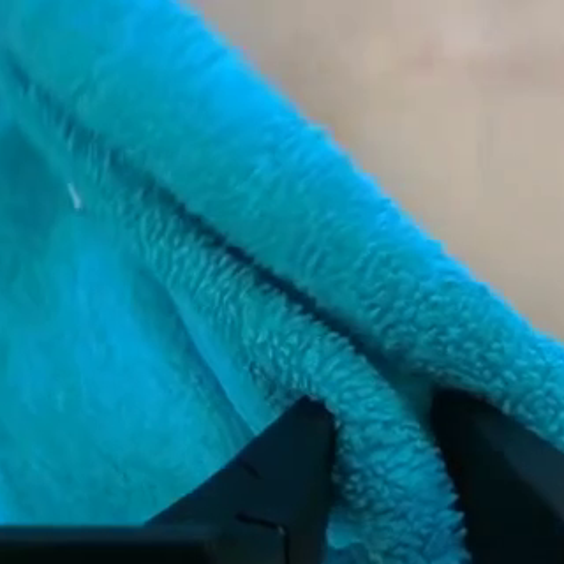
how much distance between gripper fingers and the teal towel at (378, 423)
1.5 centimeters
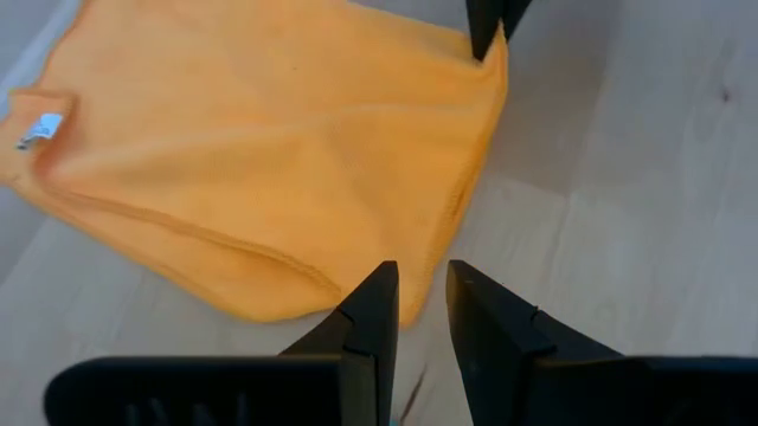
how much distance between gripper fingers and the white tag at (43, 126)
27.7 centimeters
